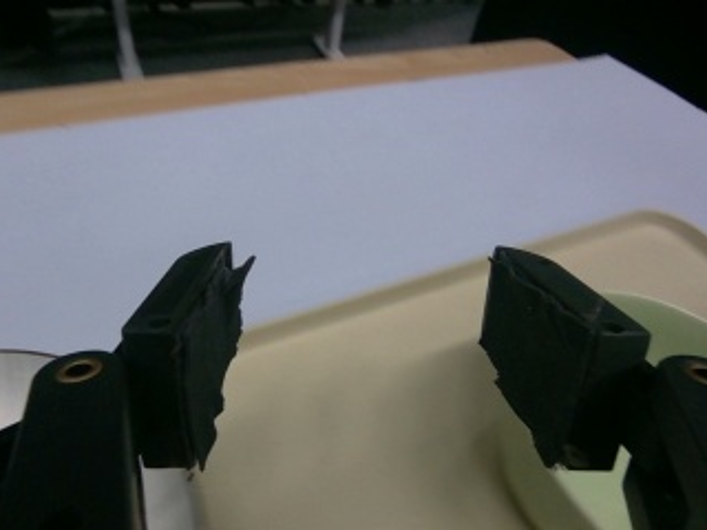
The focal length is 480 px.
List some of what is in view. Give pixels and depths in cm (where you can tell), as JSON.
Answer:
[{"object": "tray", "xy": [370, 420], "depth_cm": 22.8}, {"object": "bowl", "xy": [694, 332]}]

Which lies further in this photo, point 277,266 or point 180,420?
point 277,266

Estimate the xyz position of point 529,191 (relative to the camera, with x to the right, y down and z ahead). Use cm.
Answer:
(13.6, -5.8, 38.5)

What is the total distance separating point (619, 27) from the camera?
44.73 inches

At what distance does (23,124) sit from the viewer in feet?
1.202

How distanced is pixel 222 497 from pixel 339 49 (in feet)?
6.280

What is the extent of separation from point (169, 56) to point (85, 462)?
6.002ft

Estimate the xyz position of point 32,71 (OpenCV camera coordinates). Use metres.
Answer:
(-0.998, -0.601, 1.410)

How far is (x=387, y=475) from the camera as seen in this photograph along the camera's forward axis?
0.696 ft

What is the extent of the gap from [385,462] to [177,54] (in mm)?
1749

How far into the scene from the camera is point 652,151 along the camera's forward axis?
0.462 m

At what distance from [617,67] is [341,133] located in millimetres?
404

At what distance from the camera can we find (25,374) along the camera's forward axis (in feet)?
0.627

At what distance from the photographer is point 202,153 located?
35.0cm

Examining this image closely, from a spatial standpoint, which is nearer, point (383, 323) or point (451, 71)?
point (383, 323)

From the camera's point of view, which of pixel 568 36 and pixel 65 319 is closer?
pixel 65 319

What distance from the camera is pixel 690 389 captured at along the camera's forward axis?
6.6 centimetres

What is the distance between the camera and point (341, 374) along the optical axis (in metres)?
0.243
